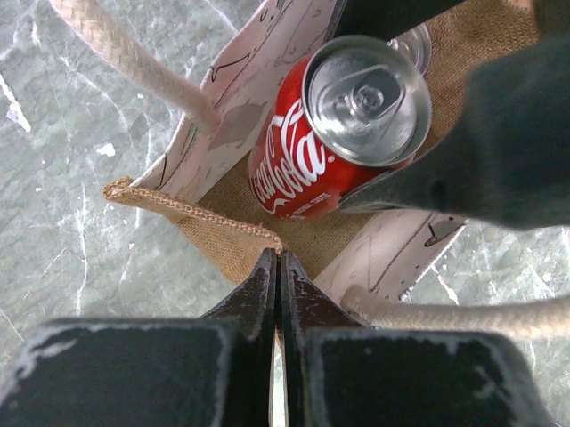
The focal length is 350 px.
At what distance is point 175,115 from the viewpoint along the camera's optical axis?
0.29m

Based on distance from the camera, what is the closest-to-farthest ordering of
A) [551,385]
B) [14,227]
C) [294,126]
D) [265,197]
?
1. [294,126]
2. [265,197]
3. [14,227]
4. [551,385]

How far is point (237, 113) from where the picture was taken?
21.9 cm

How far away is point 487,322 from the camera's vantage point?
96mm

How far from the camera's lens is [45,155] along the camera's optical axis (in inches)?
11.16

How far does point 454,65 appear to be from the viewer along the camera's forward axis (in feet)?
0.68

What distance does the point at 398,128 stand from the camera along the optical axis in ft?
0.45

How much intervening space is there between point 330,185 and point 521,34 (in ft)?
0.41

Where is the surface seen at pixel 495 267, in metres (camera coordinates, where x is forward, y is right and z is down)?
(0.306, 0.187, 0.045)

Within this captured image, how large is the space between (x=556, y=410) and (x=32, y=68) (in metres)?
0.53

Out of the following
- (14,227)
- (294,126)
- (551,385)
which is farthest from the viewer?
(551,385)

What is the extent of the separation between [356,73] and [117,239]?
23.3 cm

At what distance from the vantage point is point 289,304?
0.09 metres

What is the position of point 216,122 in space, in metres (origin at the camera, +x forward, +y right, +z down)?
(0.153, -0.029, -0.041)

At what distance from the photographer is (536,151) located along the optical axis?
40mm

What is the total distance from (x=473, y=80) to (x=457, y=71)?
19.6cm

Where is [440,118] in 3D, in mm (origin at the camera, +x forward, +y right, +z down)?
(261, 118, -73)

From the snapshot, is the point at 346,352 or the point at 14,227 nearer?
the point at 346,352

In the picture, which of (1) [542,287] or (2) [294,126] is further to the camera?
(1) [542,287]

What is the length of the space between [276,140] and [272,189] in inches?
1.77

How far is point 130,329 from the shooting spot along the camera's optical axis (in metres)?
0.03

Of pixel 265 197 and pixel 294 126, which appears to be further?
pixel 265 197

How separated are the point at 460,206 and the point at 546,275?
0.32 metres
